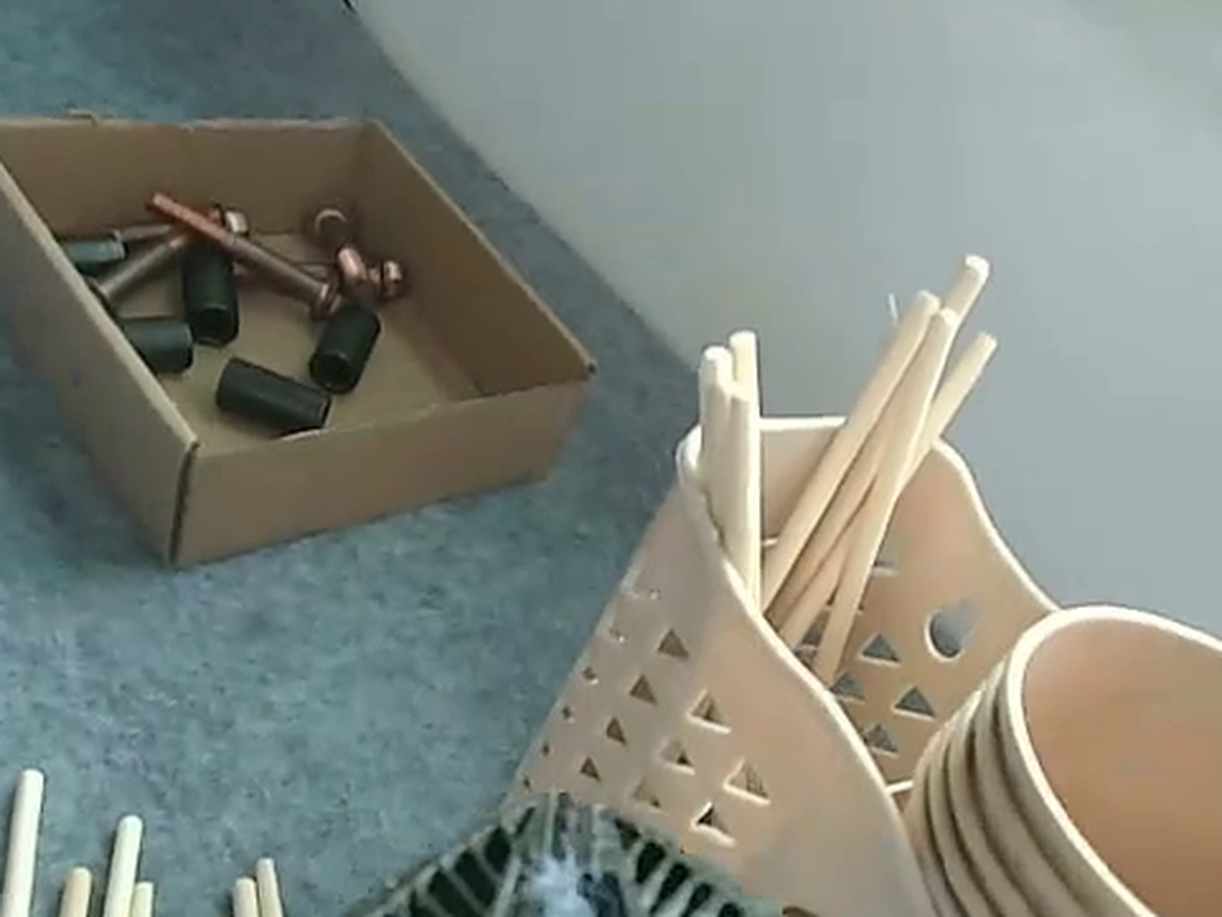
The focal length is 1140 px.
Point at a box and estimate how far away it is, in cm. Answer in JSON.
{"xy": [395, 445], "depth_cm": 35.6}
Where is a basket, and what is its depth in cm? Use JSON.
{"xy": [697, 689], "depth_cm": 21.3}
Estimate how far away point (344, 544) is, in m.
0.37
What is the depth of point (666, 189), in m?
0.51
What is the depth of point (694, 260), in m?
0.51
